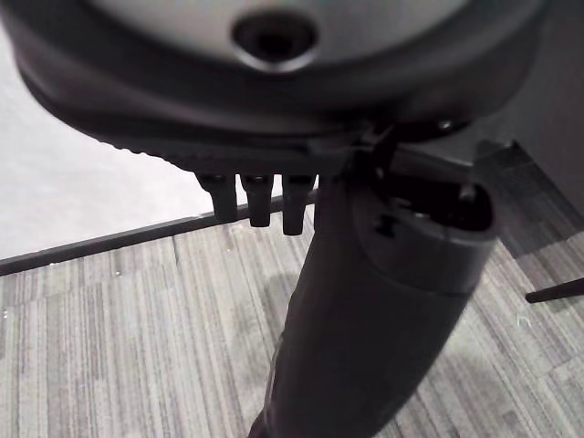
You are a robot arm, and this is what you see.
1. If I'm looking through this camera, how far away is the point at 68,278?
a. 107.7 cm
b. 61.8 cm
b
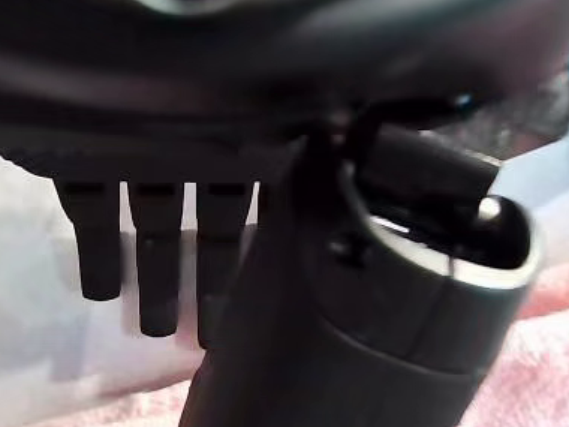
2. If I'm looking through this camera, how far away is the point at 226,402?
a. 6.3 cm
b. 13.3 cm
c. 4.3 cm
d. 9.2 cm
a
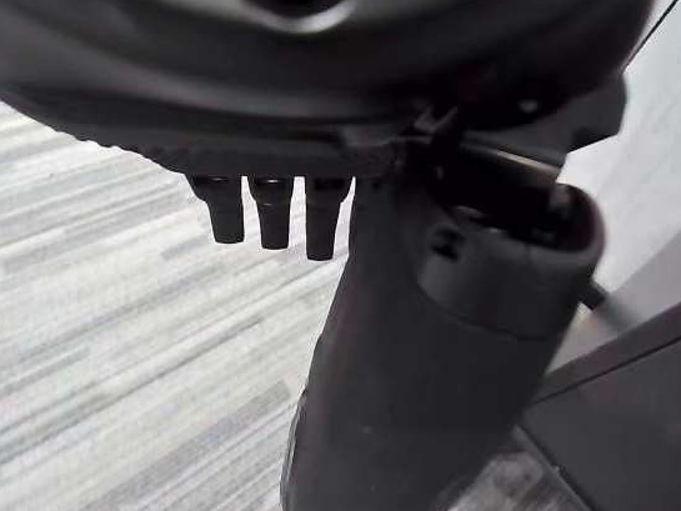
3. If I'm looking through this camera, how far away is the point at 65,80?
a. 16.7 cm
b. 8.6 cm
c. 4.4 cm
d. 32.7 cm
c
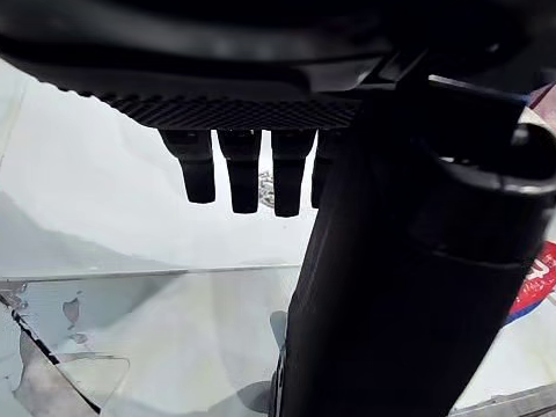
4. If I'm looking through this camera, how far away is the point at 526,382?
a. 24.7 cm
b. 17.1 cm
b
